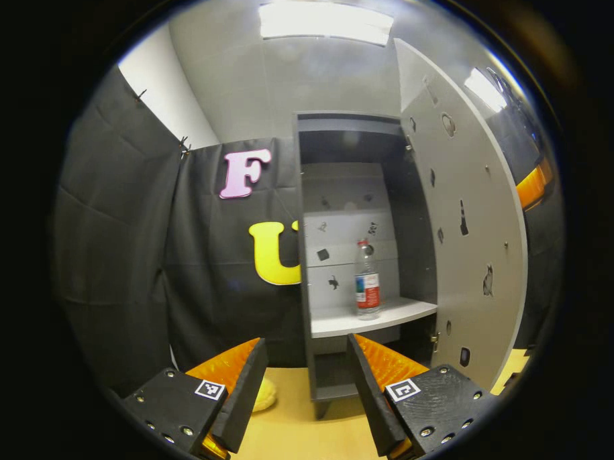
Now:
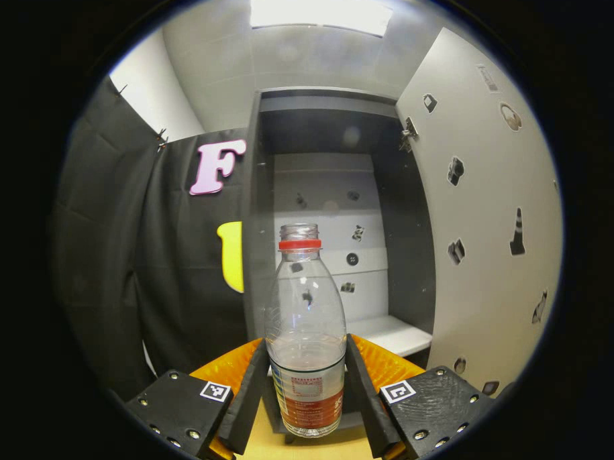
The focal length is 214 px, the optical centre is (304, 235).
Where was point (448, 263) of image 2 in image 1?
[439, 245]
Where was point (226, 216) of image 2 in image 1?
[257, 217]
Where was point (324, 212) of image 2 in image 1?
[344, 211]
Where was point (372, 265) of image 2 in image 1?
[385, 255]
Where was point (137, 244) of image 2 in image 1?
[169, 243]
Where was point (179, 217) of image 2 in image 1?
[210, 219]
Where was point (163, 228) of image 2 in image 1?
[195, 228]
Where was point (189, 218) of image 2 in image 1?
[221, 219]
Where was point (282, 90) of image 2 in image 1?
[312, 113]
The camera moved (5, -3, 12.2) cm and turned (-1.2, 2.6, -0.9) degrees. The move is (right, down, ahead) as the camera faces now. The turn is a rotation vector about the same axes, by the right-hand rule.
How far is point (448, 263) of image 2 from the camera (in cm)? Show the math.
Same point in image 1: (439, 245)
Lens distortion: too large to triangulate
Estimated depth ≈ 32.8 cm
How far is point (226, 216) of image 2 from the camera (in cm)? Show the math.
Same point in image 1: (257, 217)
Lens distortion: small
With the camera's turn undone = (257, 217) rotated by (1.2, -2.6, 0.9) degrees = (247, 211)
Parallax in x = 247 − 226 = 21 px
Pixels from centre = 247 − 304 = -57 px
Depth = (focal length × move right − pixels from centre × move ahead) ÷ parallax = (214 × 5 − (-57) × 12.2) ÷ 21 = (1070 − (-695.4)) ÷ 21 = 1765.4 ÷ 21 = 84.1 cm
